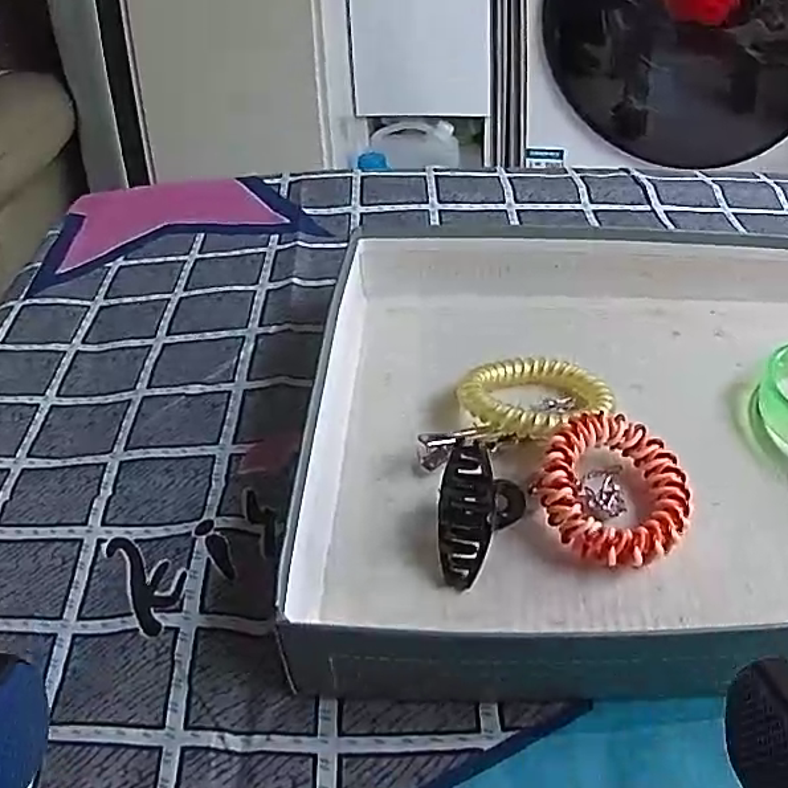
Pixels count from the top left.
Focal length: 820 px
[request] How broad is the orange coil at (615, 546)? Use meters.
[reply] Approximately 0.051 m
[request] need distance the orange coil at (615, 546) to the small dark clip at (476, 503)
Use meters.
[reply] Approximately 0.044 m
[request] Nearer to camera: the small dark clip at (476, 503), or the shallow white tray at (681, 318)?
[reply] The small dark clip
